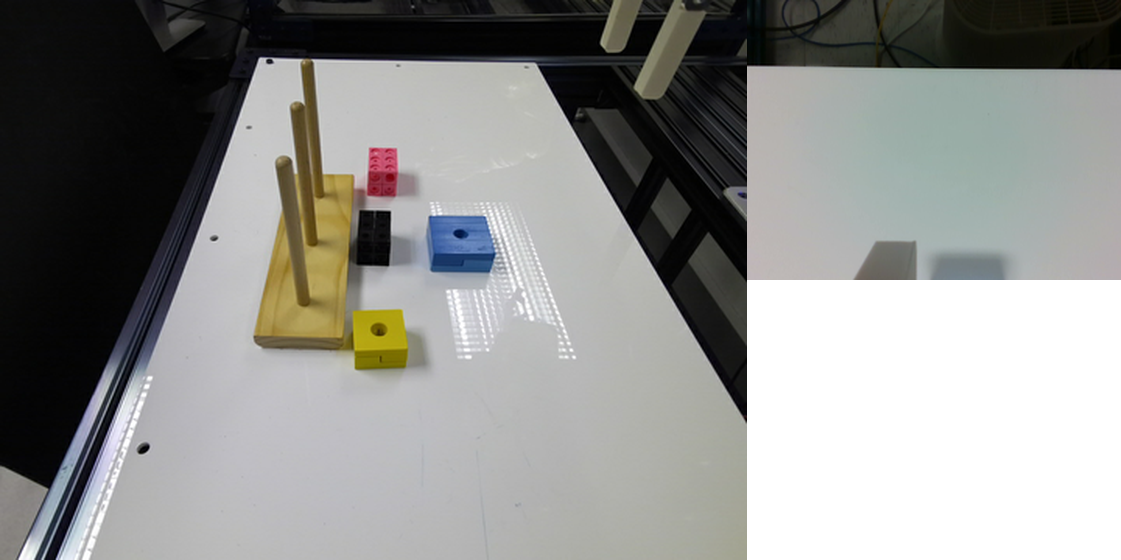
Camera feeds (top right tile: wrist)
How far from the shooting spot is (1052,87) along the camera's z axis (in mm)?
367

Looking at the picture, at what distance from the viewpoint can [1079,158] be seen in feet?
1.204

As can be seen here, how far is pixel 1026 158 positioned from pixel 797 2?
1163mm

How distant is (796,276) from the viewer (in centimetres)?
36.9

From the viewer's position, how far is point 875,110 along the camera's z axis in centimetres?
36.9

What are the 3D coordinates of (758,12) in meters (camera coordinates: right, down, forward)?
(-0.541, -0.392, 1.307)

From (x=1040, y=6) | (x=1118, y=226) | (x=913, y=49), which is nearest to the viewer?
(x=1118, y=226)

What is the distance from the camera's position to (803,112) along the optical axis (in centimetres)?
36.9

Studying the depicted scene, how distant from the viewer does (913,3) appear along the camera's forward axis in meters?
1.299

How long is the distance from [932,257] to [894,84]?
0.513ft

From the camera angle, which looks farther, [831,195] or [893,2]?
[893,2]

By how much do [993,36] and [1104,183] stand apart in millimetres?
558

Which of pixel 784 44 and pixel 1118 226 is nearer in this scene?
pixel 1118 226

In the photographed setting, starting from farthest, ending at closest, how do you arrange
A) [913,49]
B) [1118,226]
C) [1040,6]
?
[913,49], [1040,6], [1118,226]

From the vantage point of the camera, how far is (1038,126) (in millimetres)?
367

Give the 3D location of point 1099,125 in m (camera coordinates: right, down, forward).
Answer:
(0.145, -0.012, 0.367)

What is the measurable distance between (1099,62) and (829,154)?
1148 millimetres

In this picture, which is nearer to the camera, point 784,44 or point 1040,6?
point 1040,6

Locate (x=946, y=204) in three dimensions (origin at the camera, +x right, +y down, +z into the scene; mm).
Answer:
(11, 57, 368)

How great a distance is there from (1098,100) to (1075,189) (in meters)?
0.081

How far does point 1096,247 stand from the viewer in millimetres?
366

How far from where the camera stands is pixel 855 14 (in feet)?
4.292

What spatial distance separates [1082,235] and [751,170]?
0.296m
